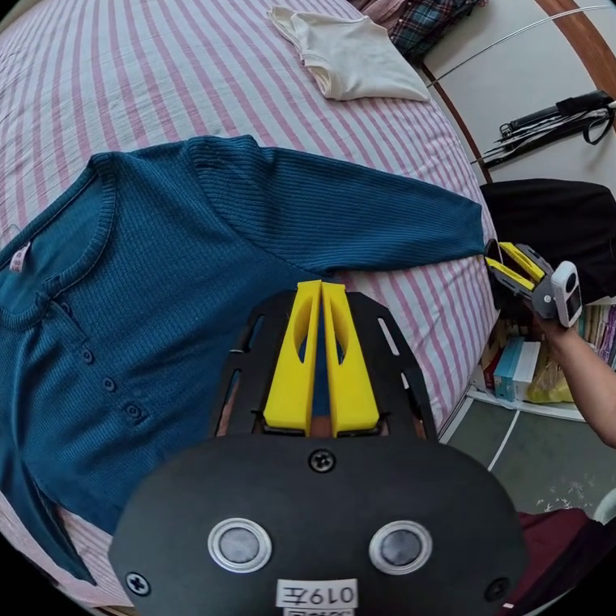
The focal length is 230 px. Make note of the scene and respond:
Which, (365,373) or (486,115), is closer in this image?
(365,373)

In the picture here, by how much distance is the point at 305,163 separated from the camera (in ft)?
1.079

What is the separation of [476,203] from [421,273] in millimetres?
380

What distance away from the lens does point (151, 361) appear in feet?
0.858

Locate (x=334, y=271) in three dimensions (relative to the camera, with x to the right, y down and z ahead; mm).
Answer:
(43, -58, 363)

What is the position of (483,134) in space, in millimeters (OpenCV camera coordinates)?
(1089, -1031, 875)

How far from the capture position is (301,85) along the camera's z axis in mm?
322

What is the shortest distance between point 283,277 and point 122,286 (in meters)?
0.226

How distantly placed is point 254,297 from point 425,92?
0.781m

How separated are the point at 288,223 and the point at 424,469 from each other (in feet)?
1.073

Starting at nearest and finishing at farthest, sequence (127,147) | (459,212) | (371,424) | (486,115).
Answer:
(371,424)
(127,147)
(459,212)
(486,115)

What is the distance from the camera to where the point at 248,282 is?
309 millimetres

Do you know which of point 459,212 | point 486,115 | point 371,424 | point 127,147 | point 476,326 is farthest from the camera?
point 486,115

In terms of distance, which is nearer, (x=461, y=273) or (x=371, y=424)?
(x=371, y=424)

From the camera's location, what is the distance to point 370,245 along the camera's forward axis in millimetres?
375

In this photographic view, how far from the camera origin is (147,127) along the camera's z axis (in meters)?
0.226

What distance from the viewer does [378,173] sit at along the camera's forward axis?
0.388 meters

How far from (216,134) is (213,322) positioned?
28.8 cm

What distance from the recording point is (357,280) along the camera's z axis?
1.284ft

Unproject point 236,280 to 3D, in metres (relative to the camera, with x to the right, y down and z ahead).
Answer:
(-0.098, -0.037, 0.302)

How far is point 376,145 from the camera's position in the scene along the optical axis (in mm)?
396

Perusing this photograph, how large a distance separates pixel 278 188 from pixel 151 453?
0.447m
